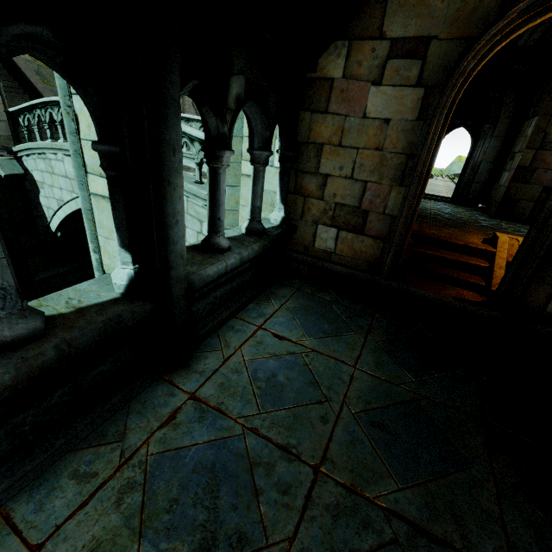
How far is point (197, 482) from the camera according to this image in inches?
83.3

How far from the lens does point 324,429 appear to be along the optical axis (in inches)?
103

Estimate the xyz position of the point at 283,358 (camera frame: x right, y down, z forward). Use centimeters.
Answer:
(9, 102, 341)

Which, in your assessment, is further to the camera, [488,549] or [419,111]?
[419,111]

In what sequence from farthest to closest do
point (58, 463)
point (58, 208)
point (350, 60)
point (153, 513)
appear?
point (58, 208) → point (350, 60) → point (58, 463) → point (153, 513)

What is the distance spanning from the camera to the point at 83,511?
6.18ft

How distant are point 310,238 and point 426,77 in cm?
292

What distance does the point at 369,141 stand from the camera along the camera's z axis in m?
4.36

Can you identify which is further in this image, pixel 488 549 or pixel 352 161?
pixel 352 161

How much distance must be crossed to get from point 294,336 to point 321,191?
2.70m

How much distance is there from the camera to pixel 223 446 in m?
2.38

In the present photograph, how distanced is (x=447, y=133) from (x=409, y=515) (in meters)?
11.3

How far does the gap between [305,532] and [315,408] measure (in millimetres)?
1019

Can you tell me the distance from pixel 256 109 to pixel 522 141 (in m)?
8.71

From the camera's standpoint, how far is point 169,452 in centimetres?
229

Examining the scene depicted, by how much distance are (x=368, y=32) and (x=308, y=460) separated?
17.5ft

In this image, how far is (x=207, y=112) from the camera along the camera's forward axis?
2.87m

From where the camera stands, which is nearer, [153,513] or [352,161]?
[153,513]

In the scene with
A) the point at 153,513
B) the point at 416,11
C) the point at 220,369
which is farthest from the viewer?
the point at 416,11

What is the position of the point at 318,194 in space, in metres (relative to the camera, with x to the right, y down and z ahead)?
(0.78, -1.48, 5.02)

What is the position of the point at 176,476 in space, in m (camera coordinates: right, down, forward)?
(-0.77, 1.55, 2.13)

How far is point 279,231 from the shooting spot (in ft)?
15.8

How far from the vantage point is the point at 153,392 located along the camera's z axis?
9.09ft
